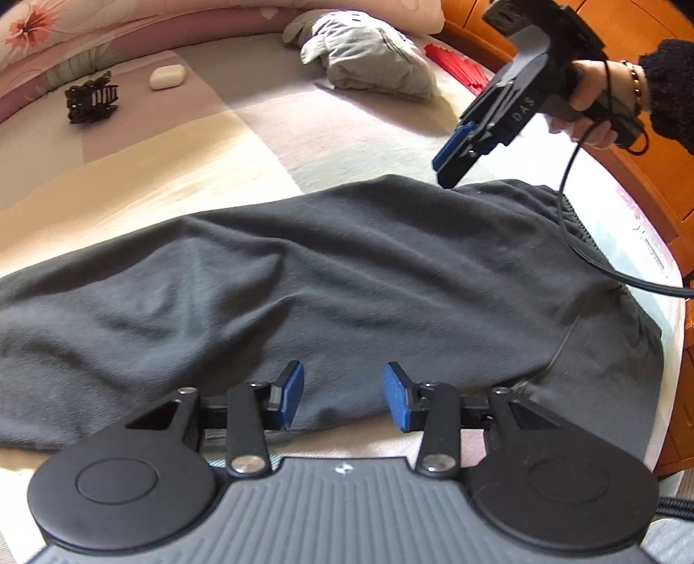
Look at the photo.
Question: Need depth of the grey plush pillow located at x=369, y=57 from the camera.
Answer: 0.321 m

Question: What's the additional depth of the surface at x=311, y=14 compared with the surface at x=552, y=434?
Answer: 0.323 m

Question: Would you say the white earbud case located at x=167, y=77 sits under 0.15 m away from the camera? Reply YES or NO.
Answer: NO

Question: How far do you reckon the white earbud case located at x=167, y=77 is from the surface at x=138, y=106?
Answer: 0.062 m

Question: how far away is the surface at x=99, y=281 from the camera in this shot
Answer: 0.181 m

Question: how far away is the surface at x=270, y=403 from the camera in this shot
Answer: 0.104 m

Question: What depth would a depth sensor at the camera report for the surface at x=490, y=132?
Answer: 0.192 m

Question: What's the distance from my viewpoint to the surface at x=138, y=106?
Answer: 0.283 m

